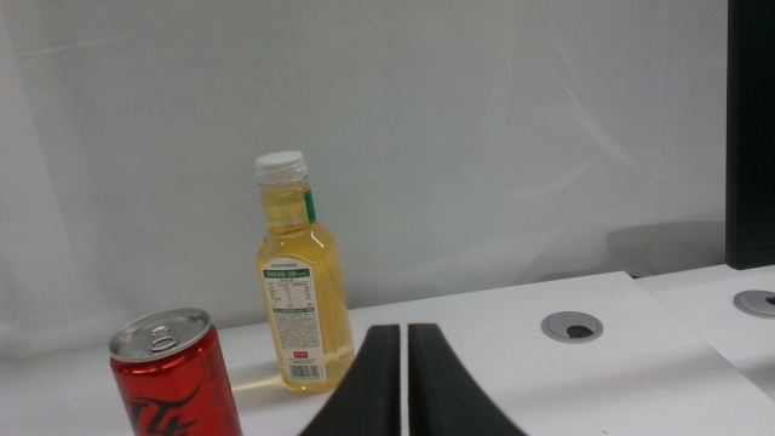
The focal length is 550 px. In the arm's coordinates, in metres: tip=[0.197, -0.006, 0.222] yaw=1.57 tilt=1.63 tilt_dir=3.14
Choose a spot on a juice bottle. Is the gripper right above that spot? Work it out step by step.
Juice bottle: at (298, 277)
Going straight down, the gripper lands: below the image
Gap right in the image ≈ -0.088 m
Gap up in the image ≈ 0.298 m
Image right, in the arm's axes = (cos(yaw), sin(yaw)) = (cos(1.57), sin(1.57)) = (0.001, 1.000)
Image up, in the arm's axes = (-sin(yaw), cos(yaw)) = (-1.000, 0.001)
Move = gap right × image right + gap up × image up = -0.088 × (0.001, 1.000) + 0.298 × (-1.000, 0.001) = (-0.298, -0.088) m
Goal = tip + move = (0.197, -0.006) + (-0.298, -0.088) = (-0.101, -0.094) m
Distance to move = √((-0.298)² + (-0.088)²) = 0.311 m
Lined up (within 0.02 m)? 0.311 ≥ 0.02, so no
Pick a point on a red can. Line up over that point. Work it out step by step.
Red can: at (176, 376)
Going straight down, the gripper lands: below the image
Gap right in the image ≈ -0.135 m
Gap up in the image ≈ 0.165 m
Image right, in the arm's axes = (cos(yaw), sin(yaw)) = (cos(1.57), sin(1.57)) = (0.001, 1.000)
Image up, in the arm's axes = (-sin(yaw), cos(yaw)) = (-1.000, 0.001)
Move = gap right × image right + gap up × image up = -0.135 × (0.001, 1.000) + 0.165 × (-1.000, 0.001) = (-0.165, -0.135) m
Goal = tip + move = (0.197, -0.006) + (-0.165, -0.135) = (0.032, -0.141) m
Distance to move = √((-0.165)² + (-0.135)²) = 0.213 m
Lined up already (within 0.02 m)? 0.213 ≥ 0.02, so no
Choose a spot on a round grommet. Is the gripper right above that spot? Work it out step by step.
Round grommet: at (570, 326)
Going straight down, the gripper lands: below the image
Gap right in the image ≈ 0.148 m
Gap up in the image ≈ 0.373 m
Image right, in the arm's axes = (cos(yaw), sin(yaw)) = (cos(1.57), sin(1.57)) = (0.001, 1.000)
Image up, in the arm's axes = (-sin(yaw), cos(yaw)) = (-1.000, 0.001)
Move = gap right × image right + gap up × image up = 0.148 × (0.001, 1.000) + 0.373 × (-1.000, 0.001) = (-0.373, 0.148) m
Goal = tip + move = (0.197, -0.006) + (-0.373, 0.148) = (-0.176, 0.142) m
Distance to move = √((-0.373)² + 0.148²) = 0.401 m
Lined up (within 0.02 m)? 0.401 ≥ 0.02, so no
